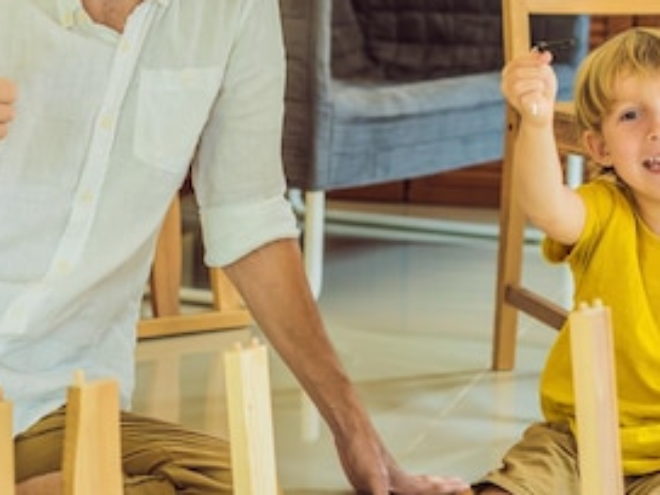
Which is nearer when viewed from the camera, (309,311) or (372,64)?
(309,311)

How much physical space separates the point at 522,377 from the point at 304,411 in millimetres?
453

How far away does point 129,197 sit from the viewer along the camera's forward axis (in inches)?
88.8

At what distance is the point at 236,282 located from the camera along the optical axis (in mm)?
2392

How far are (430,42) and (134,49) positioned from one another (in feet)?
7.48

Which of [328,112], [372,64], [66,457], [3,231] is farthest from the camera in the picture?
[372,64]

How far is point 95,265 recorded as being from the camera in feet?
7.34

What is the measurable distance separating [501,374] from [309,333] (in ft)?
3.27

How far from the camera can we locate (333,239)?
15.4ft

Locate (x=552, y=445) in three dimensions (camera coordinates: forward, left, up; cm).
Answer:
(233, -25, -22)

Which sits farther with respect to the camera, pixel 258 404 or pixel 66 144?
pixel 66 144

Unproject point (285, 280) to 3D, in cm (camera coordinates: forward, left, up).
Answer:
(236, 5, -4)

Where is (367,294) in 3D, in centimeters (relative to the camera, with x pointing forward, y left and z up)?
(399, -7, -9)

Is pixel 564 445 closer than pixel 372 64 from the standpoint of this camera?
Yes

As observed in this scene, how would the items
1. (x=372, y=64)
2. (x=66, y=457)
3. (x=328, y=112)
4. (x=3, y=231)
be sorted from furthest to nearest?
(x=372, y=64) > (x=328, y=112) > (x=3, y=231) > (x=66, y=457)

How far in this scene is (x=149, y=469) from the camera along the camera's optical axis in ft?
7.29

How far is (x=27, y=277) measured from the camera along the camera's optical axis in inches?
87.1

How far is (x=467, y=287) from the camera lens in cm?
409

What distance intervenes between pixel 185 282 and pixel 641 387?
1.90 metres

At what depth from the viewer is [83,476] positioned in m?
1.59

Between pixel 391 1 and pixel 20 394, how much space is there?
2.40 meters

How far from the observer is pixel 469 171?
519 cm

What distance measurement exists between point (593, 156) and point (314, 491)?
0.55 metres
